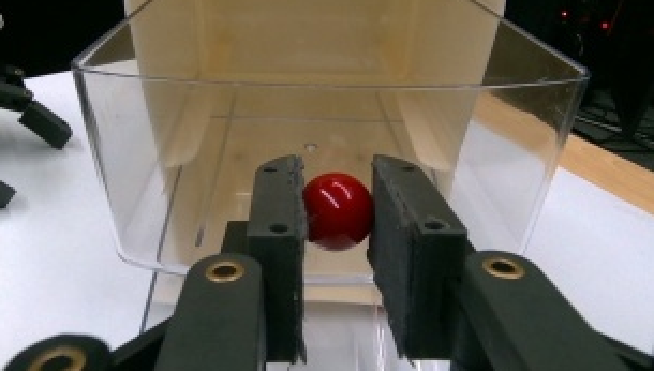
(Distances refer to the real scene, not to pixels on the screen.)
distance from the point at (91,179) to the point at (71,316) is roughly 12.9 cm
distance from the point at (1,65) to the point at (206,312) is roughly 39.0 cm
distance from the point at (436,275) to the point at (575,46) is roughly 204.9 cm
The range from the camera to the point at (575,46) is 181.7 cm.
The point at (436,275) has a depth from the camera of 7.8 cm.
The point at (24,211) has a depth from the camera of 31.0 cm.
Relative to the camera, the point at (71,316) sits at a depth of 24.8 cm.
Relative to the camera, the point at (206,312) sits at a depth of 6.1 cm.
